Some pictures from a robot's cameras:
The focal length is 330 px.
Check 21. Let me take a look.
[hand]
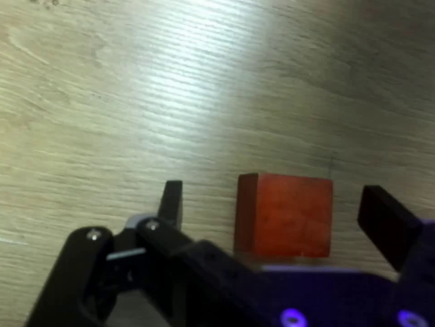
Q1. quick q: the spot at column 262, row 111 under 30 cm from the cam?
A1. Yep

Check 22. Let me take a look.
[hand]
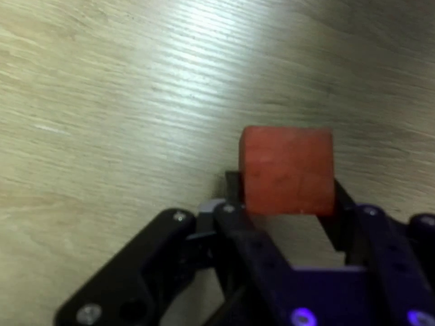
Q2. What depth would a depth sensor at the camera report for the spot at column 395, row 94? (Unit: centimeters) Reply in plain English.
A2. It's 25.8 cm away.

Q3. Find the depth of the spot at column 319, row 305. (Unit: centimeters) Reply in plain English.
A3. Depth: 8.5 cm.

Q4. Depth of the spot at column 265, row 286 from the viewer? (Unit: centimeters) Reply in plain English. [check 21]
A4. It's 8.2 cm away.

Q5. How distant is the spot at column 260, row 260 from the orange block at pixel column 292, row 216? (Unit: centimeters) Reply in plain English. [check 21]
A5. I get 3.9 cm.

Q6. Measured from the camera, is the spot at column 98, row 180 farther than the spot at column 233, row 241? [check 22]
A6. Yep

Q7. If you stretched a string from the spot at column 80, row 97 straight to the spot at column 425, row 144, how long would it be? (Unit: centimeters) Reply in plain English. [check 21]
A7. 22.4 cm

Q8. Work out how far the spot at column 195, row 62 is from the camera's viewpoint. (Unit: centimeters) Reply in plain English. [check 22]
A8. I'd estimate 23.8 cm.

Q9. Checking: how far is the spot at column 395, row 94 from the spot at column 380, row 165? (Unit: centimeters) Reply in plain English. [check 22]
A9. That's roughly 5.7 cm.

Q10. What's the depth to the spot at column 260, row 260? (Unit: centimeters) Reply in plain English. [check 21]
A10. The camera is 19.5 cm from the spot at column 260, row 260.

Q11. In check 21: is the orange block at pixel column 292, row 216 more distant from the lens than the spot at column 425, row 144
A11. Nope

